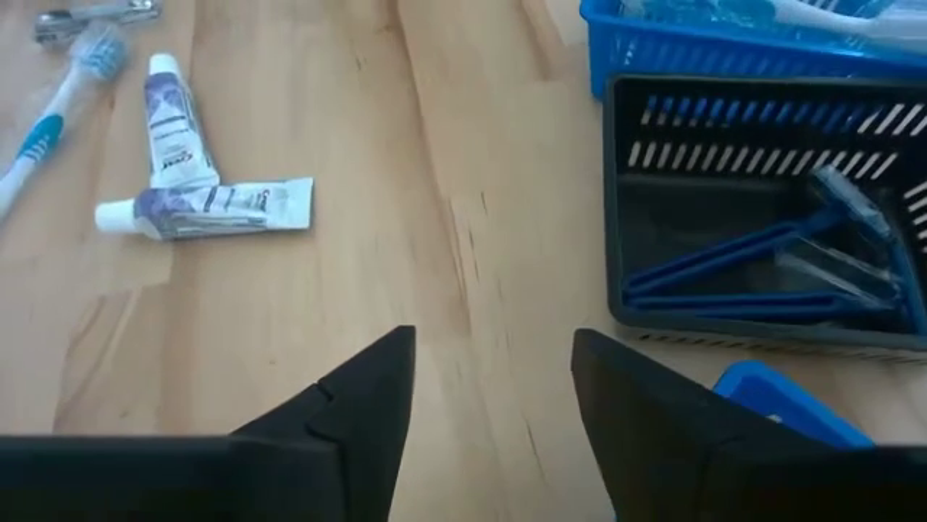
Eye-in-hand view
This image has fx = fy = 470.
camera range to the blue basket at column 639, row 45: 21.2 cm.
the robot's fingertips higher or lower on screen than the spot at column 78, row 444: Higher.
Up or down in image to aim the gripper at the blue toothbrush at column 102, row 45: Up.
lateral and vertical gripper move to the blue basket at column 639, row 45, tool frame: Right 7.1 cm; up 7.4 cm.
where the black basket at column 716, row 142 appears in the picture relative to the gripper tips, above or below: Above.
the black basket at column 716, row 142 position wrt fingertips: Right 10.6 cm; up 3.2 cm; forward 12.3 cm.
